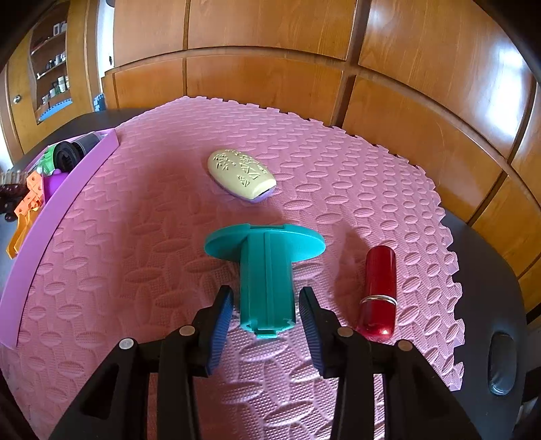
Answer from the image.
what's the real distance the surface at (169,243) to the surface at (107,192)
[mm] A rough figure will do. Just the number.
115
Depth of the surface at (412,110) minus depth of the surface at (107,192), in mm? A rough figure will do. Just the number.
79
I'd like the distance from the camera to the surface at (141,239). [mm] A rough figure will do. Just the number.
147
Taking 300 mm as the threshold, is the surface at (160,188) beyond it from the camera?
No
